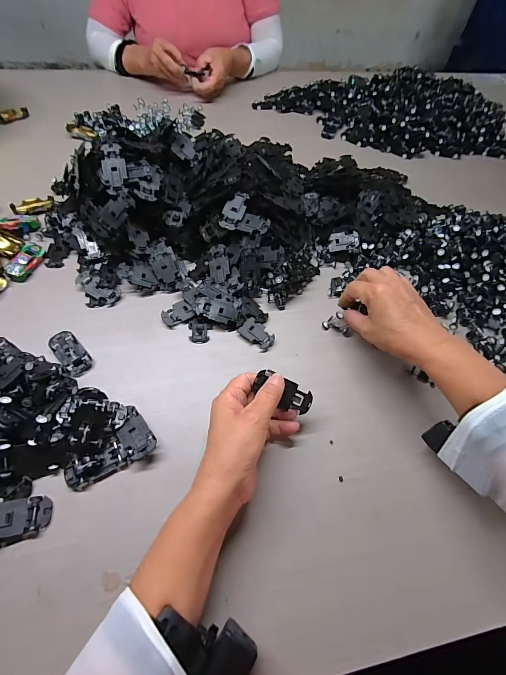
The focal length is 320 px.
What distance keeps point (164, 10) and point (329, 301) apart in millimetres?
901

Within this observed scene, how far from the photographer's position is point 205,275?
0.460 metres

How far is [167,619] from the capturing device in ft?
0.716

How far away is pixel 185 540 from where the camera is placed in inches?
9.56

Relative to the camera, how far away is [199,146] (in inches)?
20.14

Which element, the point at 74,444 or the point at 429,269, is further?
the point at 429,269

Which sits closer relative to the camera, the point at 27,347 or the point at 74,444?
the point at 74,444

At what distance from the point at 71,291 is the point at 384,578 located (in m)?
0.495

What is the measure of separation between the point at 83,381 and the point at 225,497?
0.223 m

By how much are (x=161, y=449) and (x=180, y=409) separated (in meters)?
0.047

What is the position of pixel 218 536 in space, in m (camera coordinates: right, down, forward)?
(-0.028, 0.163, 0.260)

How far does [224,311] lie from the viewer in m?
0.415

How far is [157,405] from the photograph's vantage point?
37.1cm

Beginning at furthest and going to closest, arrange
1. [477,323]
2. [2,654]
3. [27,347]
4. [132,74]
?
[132,74] > [477,323] > [27,347] > [2,654]

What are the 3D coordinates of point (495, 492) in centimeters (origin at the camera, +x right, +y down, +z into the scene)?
(22.0, 14.1, 28.9)

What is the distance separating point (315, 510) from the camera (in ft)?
1.060

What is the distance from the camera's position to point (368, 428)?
362mm

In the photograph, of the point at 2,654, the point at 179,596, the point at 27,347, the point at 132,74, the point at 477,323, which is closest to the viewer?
the point at 179,596

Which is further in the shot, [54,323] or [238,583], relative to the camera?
[54,323]

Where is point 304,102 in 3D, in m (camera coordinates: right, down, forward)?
(0.126, -0.571, 0.770)

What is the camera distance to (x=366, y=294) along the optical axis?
14.06 inches

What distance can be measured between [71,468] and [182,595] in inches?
6.60

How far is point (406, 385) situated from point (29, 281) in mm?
529
